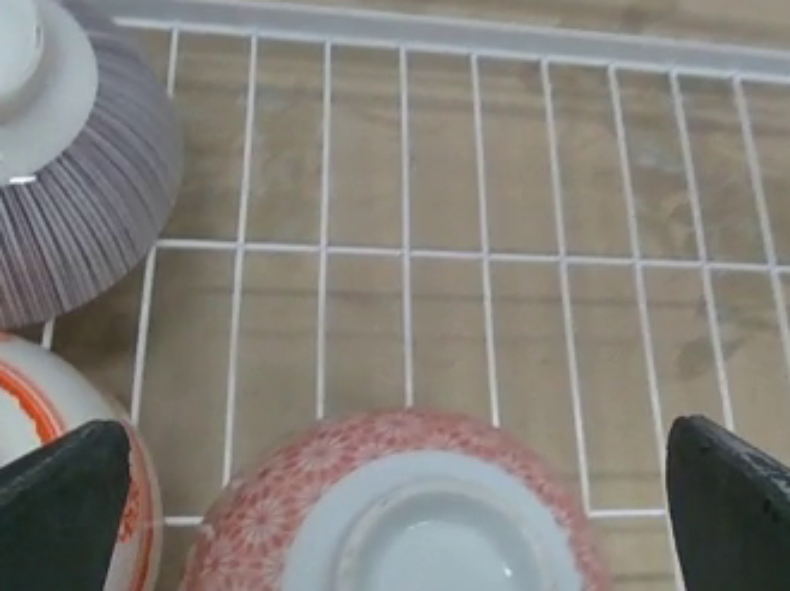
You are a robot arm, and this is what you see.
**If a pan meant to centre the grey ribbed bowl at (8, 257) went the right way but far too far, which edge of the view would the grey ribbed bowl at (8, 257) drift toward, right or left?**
right

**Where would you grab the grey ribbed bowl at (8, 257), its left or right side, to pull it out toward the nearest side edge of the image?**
left

